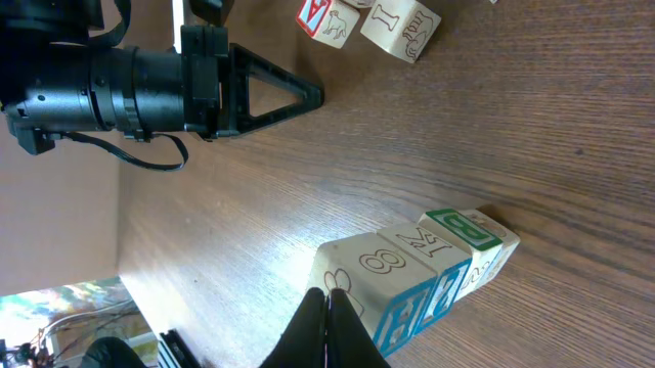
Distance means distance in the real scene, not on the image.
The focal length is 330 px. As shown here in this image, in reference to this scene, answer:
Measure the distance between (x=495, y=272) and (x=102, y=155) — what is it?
2.564ft

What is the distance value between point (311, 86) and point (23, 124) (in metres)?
0.195

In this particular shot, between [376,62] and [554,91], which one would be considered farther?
[376,62]

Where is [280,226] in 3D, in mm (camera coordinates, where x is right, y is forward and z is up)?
(-42, 322, -42)

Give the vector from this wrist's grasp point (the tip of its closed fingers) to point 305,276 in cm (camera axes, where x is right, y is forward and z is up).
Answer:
(-1.7, 20.4, -5.0)

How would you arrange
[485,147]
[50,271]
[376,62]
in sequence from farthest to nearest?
[50,271], [376,62], [485,147]

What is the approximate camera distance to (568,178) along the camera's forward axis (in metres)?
0.160

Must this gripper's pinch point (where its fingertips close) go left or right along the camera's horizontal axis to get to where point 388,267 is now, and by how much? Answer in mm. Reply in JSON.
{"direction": "right", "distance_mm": 22}

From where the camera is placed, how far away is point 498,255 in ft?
0.521

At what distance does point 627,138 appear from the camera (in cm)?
14.5

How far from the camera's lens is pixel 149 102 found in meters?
0.219

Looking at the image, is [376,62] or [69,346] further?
[69,346]

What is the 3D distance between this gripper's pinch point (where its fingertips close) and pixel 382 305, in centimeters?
1.7

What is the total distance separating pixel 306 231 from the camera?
296 millimetres

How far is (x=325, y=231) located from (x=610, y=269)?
0.598 feet

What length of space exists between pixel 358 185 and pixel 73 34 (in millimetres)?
214

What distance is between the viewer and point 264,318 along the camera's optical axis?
34.6 centimetres

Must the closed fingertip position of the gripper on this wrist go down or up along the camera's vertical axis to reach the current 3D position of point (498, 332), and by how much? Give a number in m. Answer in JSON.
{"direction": "down", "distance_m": 0.049}

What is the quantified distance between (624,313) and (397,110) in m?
0.158

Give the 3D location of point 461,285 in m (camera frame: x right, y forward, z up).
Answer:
(0.058, 0.140, -0.043)

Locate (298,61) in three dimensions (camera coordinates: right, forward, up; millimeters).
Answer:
(-24, 300, 109)

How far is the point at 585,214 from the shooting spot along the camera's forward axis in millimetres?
156

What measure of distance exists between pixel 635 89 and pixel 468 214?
89 millimetres

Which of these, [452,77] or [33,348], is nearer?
[452,77]

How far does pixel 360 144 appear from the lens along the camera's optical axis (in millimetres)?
251

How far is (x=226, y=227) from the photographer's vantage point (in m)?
0.397

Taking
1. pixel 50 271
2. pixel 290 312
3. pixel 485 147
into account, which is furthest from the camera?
pixel 50 271
